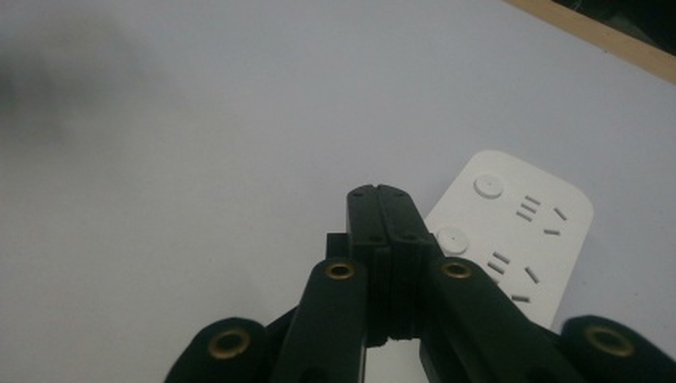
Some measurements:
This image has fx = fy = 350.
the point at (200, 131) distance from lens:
253 mm
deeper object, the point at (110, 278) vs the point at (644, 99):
The point at (644, 99)
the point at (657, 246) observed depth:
203 mm
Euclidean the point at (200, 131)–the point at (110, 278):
116 mm
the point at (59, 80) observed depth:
286 mm
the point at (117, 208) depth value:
209 mm
